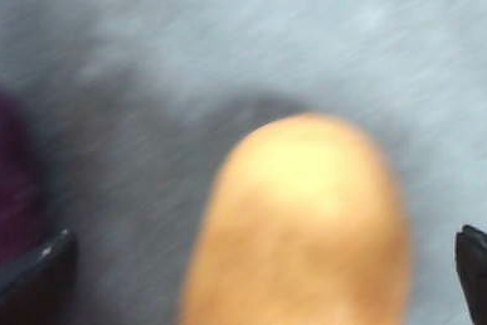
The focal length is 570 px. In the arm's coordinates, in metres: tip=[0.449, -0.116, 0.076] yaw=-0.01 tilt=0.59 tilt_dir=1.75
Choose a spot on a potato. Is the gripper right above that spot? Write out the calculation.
Potato: at (296, 270)
Going straight down, the gripper lands at: (272, 248)
Gap right in the image ≈ 0.006 m
Gap up in the image ≈ -0.005 m
Image right, in the arm's axes = (cos(yaw), sin(yaw)) = (cos(-0.01), sin(-0.01)) = (1.000, -0.010)
Image up, in the arm's axes = (-sin(yaw), cos(yaw)) = (0.010, 1.000)
Move = gap right * image right + gap up * image up = 0.006 * (1.000, -0.010) + (-0.005) * (0.010, 1.000) = (0.006, -0.005) m
New position = tip + move = (0.449, -0.116) + (0.006, -0.005) = (0.455, -0.121) m
Distance to move = sqrt(0.006^2 + (-0.005)^2) = 0.008 m
Lined up (within 0.02 m)? 0.008 < 0.02, so yes
